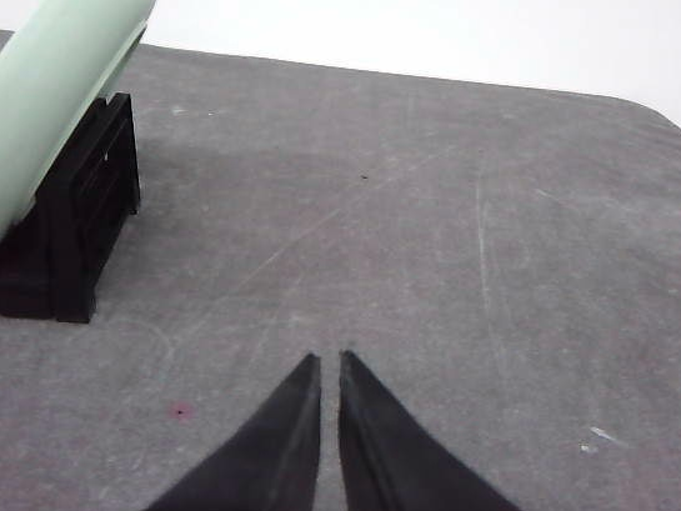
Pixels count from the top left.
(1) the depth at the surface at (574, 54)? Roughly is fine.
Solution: 682 mm
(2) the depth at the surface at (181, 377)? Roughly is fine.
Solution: 264 mm
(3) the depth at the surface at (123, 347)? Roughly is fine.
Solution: 275 mm
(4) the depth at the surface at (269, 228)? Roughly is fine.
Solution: 375 mm
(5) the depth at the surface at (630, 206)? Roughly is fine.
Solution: 463 mm
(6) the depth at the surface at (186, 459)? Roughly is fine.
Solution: 231 mm
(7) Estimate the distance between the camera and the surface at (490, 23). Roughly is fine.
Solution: 659 mm
